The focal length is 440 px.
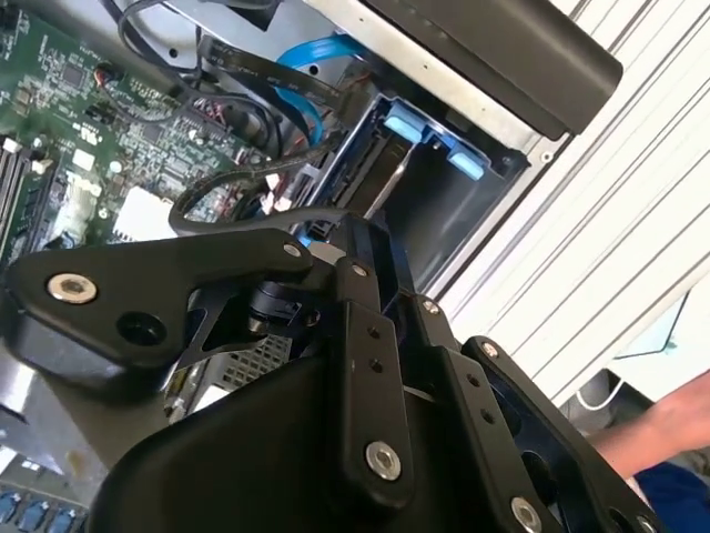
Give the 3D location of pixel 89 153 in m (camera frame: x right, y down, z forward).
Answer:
(-0.195, -0.085, 0.318)

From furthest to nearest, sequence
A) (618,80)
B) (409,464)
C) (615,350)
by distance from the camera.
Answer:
(615,350), (618,80), (409,464)

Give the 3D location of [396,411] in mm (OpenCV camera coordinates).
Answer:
(7, 23, 73)

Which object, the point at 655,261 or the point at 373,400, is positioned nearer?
the point at 373,400

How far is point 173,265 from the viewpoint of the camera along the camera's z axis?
82 millimetres

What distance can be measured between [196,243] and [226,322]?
2.0cm

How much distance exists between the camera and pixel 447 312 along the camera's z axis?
42.0 centimetres

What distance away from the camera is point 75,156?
0.318 m

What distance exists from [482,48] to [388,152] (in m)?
0.055

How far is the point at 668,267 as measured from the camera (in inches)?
15.75

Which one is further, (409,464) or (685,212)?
(685,212)

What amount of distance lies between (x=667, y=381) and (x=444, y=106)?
634 millimetres

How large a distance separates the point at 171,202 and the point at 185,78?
90 millimetres

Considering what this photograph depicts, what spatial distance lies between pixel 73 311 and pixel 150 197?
29.7 centimetres

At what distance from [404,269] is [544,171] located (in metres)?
0.085

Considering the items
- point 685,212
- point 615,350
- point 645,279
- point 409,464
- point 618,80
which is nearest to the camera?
point 409,464

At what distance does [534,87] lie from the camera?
6.46 inches

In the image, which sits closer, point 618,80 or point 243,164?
point 618,80

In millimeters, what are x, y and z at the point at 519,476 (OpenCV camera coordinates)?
(27, 33, 70)

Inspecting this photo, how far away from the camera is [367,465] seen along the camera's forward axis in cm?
6.0

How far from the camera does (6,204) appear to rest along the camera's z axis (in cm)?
31.4

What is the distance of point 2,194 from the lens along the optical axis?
1.027 ft

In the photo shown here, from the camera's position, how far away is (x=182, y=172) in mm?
327
